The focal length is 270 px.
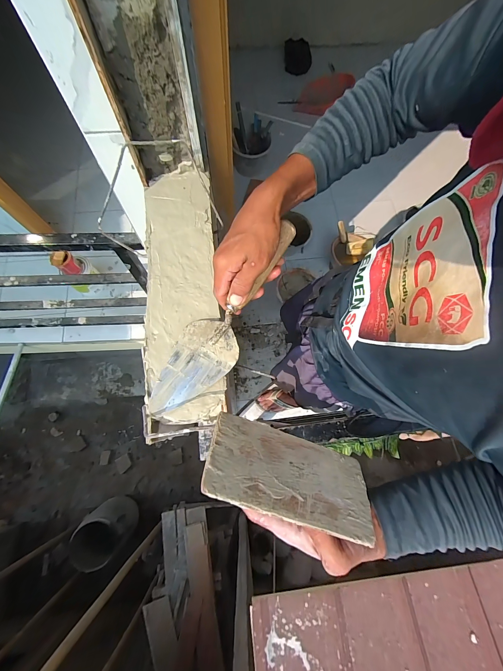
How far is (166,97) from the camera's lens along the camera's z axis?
1.255 feet

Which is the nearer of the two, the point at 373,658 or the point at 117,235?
the point at 117,235

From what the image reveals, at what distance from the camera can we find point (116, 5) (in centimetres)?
29.8

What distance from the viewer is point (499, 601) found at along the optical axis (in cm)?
101.8

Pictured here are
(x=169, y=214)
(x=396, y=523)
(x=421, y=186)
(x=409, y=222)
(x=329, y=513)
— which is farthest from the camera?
(x=421, y=186)

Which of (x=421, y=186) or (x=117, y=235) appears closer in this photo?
(x=117, y=235)

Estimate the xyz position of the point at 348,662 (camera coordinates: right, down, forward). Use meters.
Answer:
(0.342, 1.154, 0.941)

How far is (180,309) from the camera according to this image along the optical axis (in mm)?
416

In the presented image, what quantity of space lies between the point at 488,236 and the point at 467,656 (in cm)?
156.9

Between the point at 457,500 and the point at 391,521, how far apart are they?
0.282 ft

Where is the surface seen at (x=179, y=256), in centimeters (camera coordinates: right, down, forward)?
(-12.2, -13.3, 44.8)

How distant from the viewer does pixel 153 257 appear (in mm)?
443

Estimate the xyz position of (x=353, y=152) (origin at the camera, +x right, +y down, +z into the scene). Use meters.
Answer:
(0.127, -0.229, 0.334)

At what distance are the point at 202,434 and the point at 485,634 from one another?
1.390 m

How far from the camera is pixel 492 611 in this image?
100.7cm

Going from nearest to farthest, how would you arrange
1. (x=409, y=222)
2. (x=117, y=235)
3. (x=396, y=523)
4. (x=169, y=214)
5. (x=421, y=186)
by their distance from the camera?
(x=409, y=222)
(x=396, y=523)
(x=169, y=214)
(x=117, y=235)
(x=421, y=186)

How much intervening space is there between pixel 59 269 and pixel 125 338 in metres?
0.498

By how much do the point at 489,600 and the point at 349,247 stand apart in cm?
164.8

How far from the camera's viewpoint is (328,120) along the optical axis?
31.9cm

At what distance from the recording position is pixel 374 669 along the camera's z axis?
937 mm

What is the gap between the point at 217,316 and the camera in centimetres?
41.7

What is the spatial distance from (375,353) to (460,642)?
4.611 ft

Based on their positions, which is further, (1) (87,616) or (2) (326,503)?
(1) (87,616)
